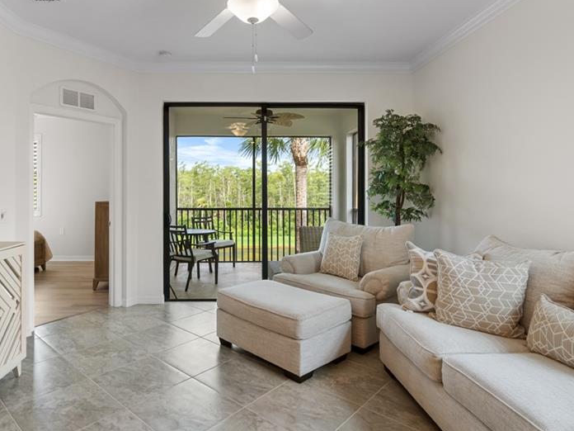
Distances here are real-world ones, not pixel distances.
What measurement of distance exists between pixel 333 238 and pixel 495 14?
7.34ft

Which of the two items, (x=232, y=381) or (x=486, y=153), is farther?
(x=486, y=153)

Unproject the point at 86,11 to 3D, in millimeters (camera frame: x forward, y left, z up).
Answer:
(2659, 1620, 1636)

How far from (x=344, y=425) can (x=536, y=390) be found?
95 centimetres

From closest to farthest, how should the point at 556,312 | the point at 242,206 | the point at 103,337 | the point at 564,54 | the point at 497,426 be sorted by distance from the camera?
the point at 497,426 → the point at 556,312 → the point at 564,54 → the point at 103,337 → the point at 242,206

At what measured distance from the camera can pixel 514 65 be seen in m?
2.83

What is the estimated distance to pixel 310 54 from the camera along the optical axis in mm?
3825

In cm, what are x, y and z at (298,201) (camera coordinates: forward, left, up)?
(454, -12, 19)

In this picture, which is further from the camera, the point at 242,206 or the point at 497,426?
the point at 242,206

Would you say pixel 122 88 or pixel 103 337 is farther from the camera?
pixel 122 88

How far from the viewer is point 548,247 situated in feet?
8.77

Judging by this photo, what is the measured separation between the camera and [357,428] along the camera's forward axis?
2.05 meters

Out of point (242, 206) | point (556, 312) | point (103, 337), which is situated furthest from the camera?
point (242, 206)

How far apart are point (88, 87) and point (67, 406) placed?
2958mm

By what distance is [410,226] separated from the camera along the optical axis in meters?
3.53

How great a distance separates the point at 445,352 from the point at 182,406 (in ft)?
4.87

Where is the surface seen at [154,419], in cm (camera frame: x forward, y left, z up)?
(200, 75, -113)

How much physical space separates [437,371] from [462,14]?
2747 mm

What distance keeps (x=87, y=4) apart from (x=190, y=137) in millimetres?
1862

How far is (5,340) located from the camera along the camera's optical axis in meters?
2.07

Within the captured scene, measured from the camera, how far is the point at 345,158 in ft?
15.0

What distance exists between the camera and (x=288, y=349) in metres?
2.51

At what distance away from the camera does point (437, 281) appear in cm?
249
